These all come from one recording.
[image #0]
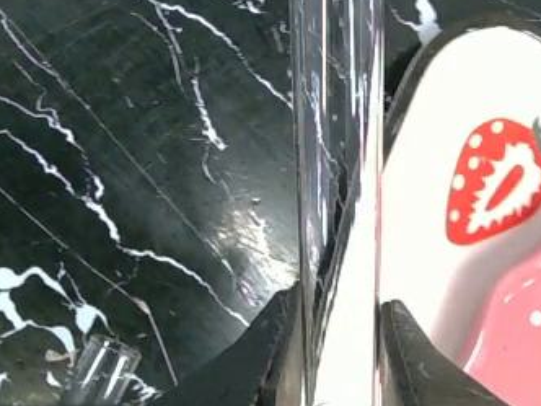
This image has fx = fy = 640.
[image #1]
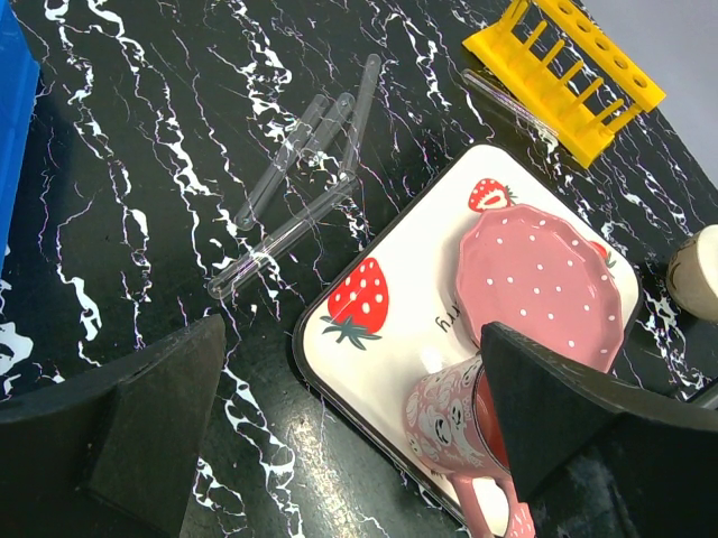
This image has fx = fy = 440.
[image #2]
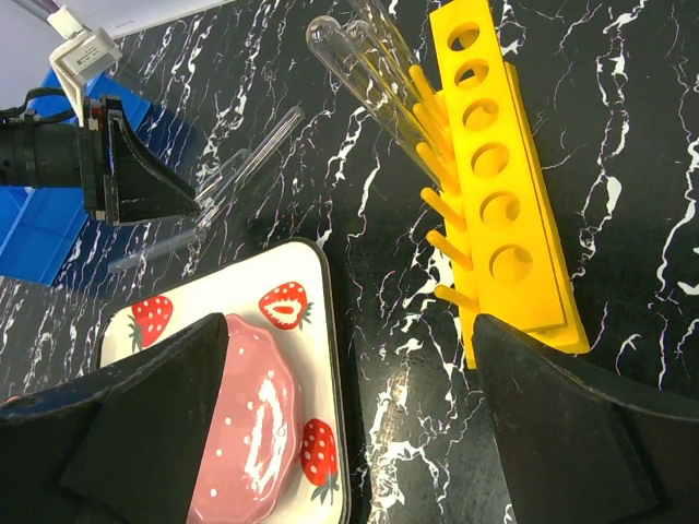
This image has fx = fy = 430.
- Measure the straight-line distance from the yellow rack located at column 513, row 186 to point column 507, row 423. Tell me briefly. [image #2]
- That's roughly 15.0 cm.
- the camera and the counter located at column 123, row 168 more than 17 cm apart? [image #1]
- yes
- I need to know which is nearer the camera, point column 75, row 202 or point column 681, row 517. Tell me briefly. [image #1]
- Point column 681, row 517 is closer.
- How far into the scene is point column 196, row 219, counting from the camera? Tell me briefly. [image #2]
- Somewhere near 52.6 cm.
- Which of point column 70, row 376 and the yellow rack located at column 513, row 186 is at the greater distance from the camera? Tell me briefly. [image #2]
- Point column 70, row 376, it's more distant.
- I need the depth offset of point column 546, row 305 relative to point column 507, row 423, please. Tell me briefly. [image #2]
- 8.9 cm.
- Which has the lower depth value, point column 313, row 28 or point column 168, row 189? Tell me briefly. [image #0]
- Should be point column 313, row 28.
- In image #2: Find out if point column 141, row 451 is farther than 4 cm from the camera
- yes
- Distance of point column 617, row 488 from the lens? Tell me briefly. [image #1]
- About 7.4 cm.
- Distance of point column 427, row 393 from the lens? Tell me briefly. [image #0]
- Point column 427, row 393 sits about 8.6 cm away.
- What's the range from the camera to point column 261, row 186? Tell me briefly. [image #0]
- About 24.7 cm.
